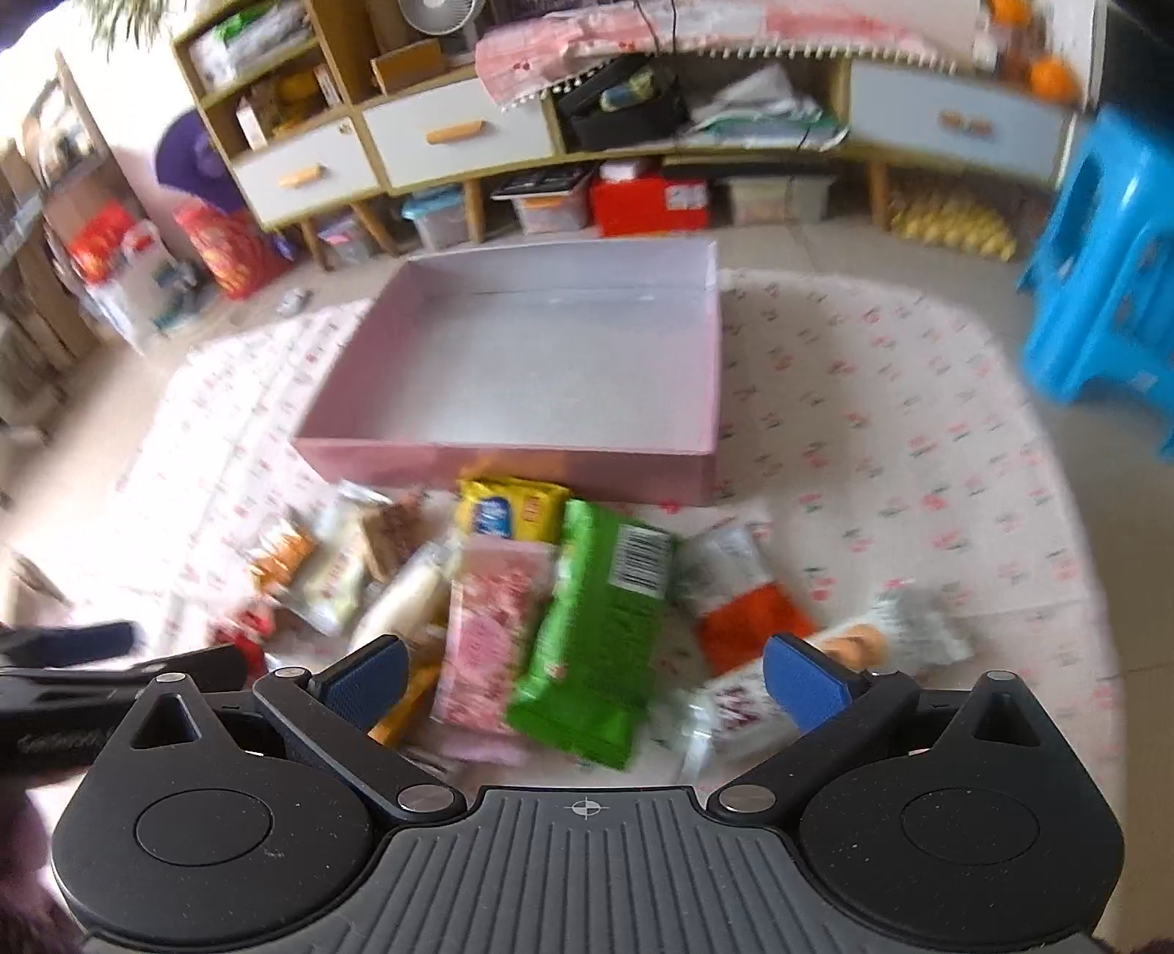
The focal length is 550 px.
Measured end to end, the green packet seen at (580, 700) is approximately 10.2 centimeters.
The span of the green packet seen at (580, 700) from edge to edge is 4.6 centimeters.
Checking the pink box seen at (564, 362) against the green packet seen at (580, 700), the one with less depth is the green packet.
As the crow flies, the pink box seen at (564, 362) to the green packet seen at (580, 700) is 23.4 centimeters.
